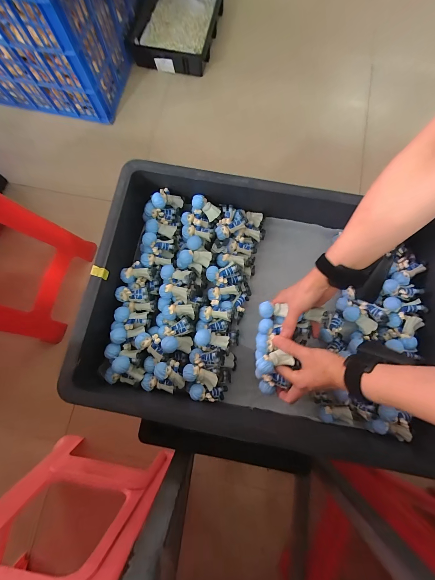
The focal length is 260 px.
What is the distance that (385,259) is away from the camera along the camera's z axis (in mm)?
367

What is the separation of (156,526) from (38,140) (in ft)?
4.204

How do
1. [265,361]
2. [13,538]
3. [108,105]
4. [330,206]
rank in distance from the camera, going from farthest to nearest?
[108,105], [13,538], [330,206], [265,361]

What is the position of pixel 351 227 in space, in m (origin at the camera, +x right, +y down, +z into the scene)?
(0.179, -0.083, 0.349)

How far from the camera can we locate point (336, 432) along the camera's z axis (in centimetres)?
43.0

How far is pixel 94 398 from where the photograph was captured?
375 millimetres

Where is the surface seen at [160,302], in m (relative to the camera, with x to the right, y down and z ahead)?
(-0.102, 0.022, 0.467)

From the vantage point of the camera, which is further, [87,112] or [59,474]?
[87,112]

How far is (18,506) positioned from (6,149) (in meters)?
1.174

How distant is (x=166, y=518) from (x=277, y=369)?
0.227 m

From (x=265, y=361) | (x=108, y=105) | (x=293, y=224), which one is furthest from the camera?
(x=108, y=105)

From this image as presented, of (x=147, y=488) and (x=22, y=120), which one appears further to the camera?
(x=22, y=120)

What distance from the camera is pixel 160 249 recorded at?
1.599 feet

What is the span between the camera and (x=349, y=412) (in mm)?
439

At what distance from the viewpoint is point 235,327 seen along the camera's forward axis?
493mm

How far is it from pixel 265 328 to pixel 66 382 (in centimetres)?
30.8

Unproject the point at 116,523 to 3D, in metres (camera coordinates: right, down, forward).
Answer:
(-0.193, 0.446, 0.499)

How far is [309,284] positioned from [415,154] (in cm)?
19.2

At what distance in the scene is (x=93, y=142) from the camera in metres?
1.034

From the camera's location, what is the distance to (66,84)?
896 mm

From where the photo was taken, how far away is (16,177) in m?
0.988

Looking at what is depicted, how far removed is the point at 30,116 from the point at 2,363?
93.5cm

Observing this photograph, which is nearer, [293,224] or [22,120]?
[293,224]
